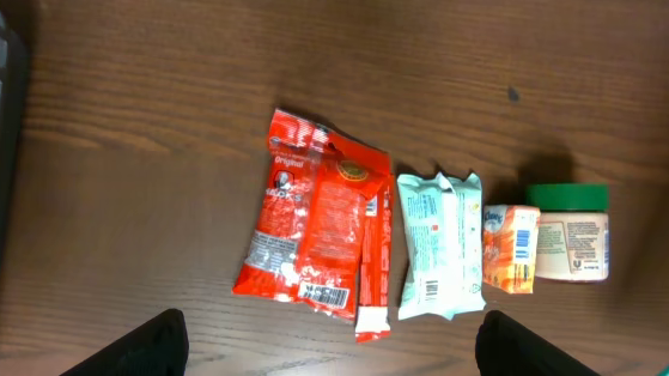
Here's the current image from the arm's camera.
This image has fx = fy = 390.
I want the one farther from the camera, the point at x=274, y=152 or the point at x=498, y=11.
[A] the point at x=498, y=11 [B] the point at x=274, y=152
[A]
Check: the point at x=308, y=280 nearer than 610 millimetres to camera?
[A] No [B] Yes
[B]
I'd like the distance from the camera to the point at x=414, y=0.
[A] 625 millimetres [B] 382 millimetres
[B]
